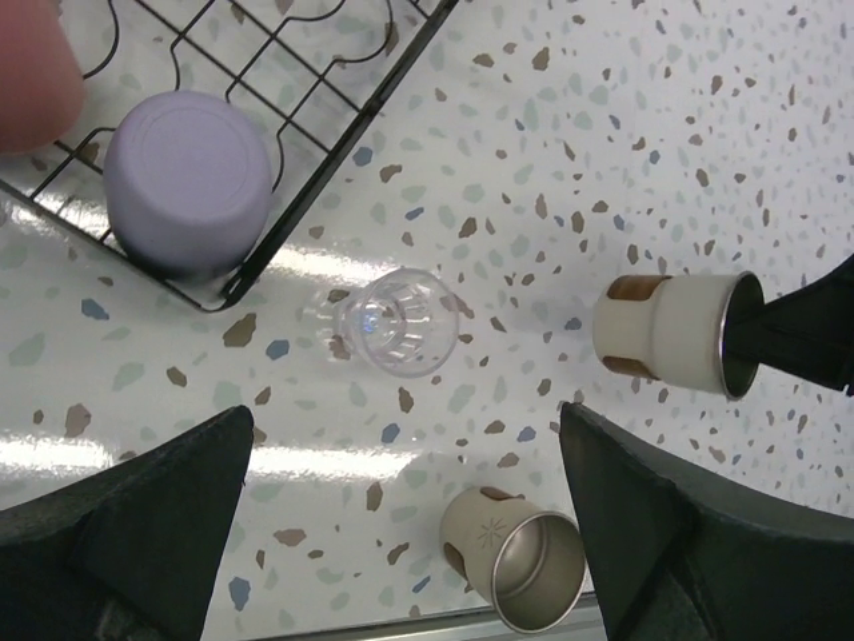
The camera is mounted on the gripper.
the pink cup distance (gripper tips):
21.7 centimeters
